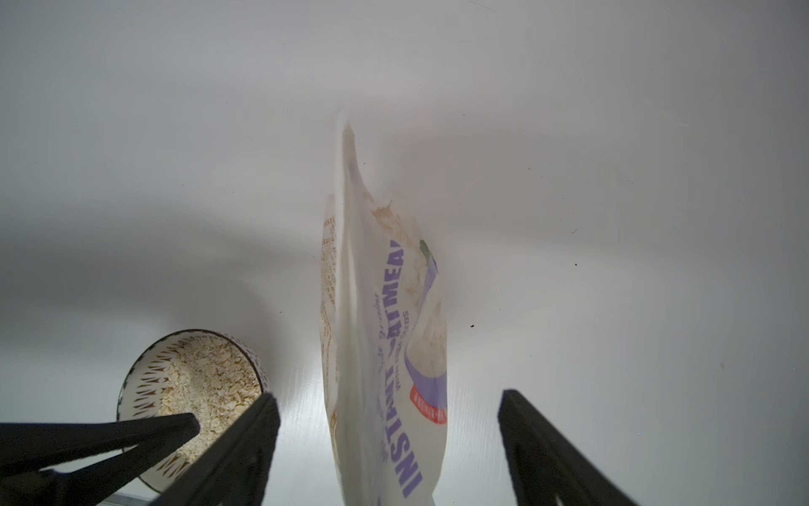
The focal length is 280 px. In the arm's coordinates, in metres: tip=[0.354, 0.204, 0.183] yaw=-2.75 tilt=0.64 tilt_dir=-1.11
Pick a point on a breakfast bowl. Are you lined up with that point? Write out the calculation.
Breakfast bowl: pixel (192, 377)
Going straight down, the gripper lands at: (404, 342)
Offset right in the image ≈ -0.190 m
Offset up in the image ≈ -0.030 m
Image right, in the arm's axes = (cos(yaw), sin(yaw)) = (cos(-2.75), sin(-2.75)) = (-0.924, -0.382)
Image up, in the arm's axes = (-sin(yaw), cos(yaw)) = (0.382, -0.924)
Move = offset right × image right + offset up × image up = -0.190 × (-0.924, -0.382) + (-0.030) × (0.382, -0.924) = (0.164, 0.100) m
Target = tip + move = (0.354, 0.204) + (0.164, 0.100) = (0.518, 0.304) m
Length of the move = √(0.164² + 0.100²) = 0.192 m
Lined up (within 0.02 m)? 0.192 ≥ 0.02, so no
